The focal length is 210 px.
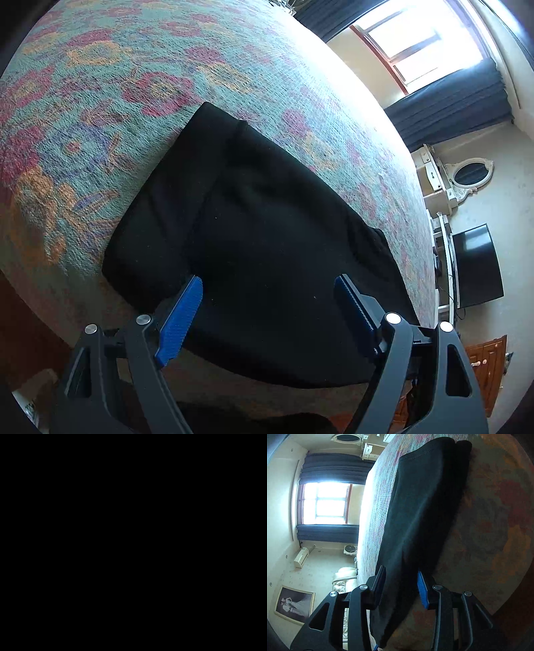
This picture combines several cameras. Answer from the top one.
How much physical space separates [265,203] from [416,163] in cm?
285.2

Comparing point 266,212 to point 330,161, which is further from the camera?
point 330,161

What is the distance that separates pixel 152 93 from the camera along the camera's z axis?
12.4cm

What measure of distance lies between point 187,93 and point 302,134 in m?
0.148

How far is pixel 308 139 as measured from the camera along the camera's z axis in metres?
0.244

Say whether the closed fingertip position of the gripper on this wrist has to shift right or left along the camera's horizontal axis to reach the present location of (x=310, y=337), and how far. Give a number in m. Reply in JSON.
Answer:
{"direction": "right", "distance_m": 0.034}

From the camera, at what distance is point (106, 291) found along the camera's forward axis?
7.8cm

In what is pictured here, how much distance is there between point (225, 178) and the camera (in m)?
0.131

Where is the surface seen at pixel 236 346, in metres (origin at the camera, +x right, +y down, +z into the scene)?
(-0.018, 0.074, 0.105)

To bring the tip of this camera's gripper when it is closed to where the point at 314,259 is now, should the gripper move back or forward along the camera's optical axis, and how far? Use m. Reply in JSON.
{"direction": "forward", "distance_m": 0.034}

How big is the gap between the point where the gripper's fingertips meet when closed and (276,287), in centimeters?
1.3

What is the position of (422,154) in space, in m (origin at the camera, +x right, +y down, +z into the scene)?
(2.066, -0.914, 2.049)

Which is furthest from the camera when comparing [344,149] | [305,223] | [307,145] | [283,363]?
[344,149]

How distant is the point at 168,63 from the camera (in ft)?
0.467

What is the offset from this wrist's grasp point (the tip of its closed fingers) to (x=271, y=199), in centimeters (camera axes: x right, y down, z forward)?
(0.3, -5.2, 2.0)

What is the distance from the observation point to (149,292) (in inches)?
3.40

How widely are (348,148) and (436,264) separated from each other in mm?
1757

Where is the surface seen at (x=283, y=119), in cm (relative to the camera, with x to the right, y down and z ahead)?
(1.9, -12.2, 22.3)

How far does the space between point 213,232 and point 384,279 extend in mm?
246

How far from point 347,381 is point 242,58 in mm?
417

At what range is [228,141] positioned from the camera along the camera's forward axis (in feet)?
0.436

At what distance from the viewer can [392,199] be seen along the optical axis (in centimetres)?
42.6

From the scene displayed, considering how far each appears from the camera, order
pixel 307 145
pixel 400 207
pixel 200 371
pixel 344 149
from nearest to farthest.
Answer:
1. pixel 200 371
2. pixel 307 145
3. pixel 344 149
4. pixel 400 207

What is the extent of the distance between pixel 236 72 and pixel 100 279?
25.3 cm

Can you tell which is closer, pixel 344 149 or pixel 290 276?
pixel 290 276

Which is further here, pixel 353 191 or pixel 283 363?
pixel 353 191

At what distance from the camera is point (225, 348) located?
0.102 meters
